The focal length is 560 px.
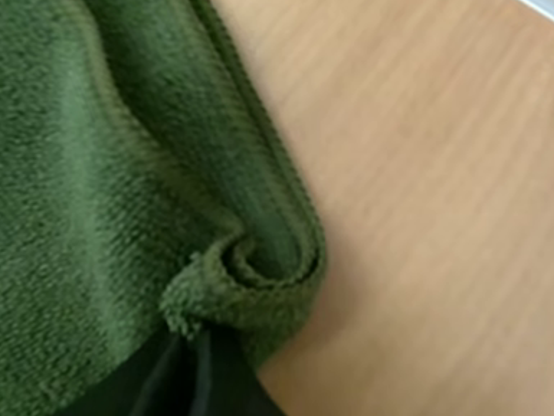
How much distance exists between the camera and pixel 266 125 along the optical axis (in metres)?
0.133

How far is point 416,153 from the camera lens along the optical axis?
132mm

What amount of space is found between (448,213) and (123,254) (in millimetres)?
74

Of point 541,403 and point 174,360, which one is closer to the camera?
point 174,360

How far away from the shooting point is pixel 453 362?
12.3 cm

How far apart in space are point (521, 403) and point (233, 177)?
0.260 feet

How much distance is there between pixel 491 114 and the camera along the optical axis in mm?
132

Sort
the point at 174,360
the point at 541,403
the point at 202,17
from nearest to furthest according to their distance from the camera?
the point at 174,360 → the point at 541,403 → the point at 202,17

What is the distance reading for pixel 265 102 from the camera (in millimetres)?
137

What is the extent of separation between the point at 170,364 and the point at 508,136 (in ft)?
0.300

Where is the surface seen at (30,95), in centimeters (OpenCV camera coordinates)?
(-6.1, -2.8, 13.6)

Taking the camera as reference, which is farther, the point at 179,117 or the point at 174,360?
the point at 179,117

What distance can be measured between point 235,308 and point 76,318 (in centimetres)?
4.0

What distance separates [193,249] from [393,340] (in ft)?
0.160

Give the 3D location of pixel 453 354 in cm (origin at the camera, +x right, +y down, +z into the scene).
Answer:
(3.9, 3.2, 12.3)

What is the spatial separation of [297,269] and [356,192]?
0.078 ft

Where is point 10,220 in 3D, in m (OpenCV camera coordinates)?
(-0.064, 0.003, 0.132)

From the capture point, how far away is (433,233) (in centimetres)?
12.8

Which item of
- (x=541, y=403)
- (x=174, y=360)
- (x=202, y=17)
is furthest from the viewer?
(x=202, y=17)

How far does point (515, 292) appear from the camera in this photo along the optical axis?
0.124 metres

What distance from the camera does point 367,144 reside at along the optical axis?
13.4 cm

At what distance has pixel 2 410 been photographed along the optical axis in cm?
12.1
